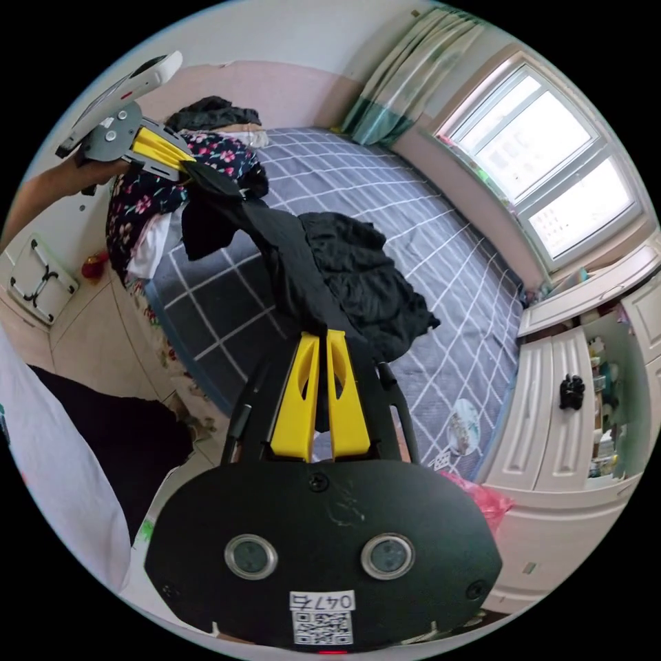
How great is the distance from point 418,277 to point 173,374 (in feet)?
2.972

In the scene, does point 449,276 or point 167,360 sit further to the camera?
point 449,276

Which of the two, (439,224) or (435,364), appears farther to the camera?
(439,224)

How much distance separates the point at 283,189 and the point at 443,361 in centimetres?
92.0

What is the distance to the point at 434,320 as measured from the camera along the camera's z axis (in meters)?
0.656

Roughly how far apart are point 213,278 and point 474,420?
1.054 meters

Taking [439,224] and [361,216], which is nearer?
[361,216]

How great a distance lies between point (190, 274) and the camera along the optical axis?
43.6cm

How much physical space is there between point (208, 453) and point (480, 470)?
1.263m

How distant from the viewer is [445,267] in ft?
2.758

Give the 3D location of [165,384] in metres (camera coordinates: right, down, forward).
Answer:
(-0.796, 0.233, 0.694)

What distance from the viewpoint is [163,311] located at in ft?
1.266

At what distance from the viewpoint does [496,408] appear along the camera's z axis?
68.8 centimetres

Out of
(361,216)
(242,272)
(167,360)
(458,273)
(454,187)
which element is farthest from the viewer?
(454,187)

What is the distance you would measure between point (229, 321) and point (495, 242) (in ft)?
5.827

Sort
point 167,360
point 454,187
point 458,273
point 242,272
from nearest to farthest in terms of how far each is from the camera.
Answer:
point 167,360 < point 242,272 < point 458,273 < point 454,187

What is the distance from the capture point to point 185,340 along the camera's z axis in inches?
15.56

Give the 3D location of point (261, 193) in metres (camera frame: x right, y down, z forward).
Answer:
(-0.254, -0.499, 0.546)

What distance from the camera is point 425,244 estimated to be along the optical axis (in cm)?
84.2

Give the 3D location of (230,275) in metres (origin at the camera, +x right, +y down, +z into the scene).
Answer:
(-0.287, -0.167, 0.479)

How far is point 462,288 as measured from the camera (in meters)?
0.842

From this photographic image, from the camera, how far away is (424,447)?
0.532 metres

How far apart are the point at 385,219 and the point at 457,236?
62.7 cm
